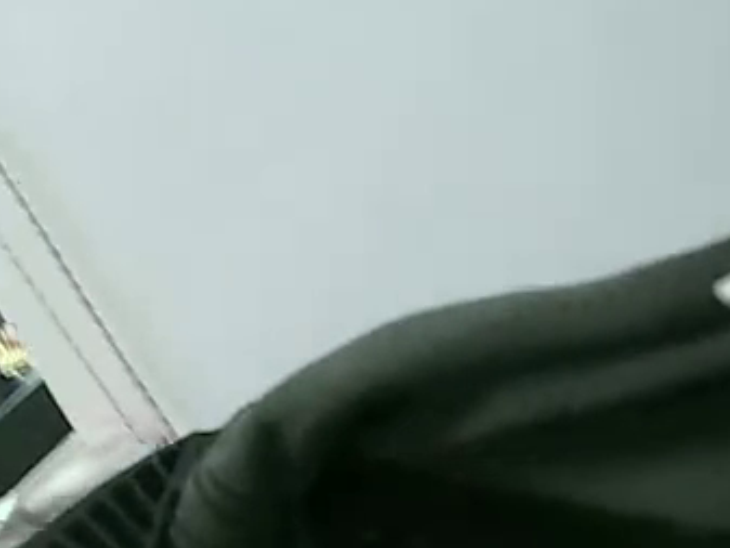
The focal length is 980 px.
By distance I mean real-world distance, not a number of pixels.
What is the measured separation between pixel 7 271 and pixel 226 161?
0.173 meters

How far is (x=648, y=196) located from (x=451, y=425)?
0.423 m

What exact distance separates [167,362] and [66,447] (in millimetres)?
129

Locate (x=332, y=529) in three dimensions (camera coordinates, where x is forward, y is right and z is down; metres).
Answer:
(0.112, -0.004, 0.029)

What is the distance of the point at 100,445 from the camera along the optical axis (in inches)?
25.65

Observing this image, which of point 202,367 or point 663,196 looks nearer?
point 663,196

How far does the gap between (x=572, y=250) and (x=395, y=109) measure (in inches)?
4.86

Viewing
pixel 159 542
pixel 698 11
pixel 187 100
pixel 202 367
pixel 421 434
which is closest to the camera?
pixel 159 542

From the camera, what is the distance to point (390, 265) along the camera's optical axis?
0.568 metres

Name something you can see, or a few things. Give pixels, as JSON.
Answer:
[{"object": "shirt", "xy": [620, 421]}]

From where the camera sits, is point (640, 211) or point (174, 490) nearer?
point (174, 490)

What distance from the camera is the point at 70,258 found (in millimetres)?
616

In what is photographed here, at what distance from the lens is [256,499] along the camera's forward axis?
11.9 cm

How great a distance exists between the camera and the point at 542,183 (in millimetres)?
536

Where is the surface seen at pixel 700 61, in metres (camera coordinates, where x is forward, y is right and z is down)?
(0.501, 0.165, -0.105)

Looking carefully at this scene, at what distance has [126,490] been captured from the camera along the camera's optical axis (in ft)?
0.379

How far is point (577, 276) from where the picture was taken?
545 millimetres

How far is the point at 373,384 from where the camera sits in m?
0.123
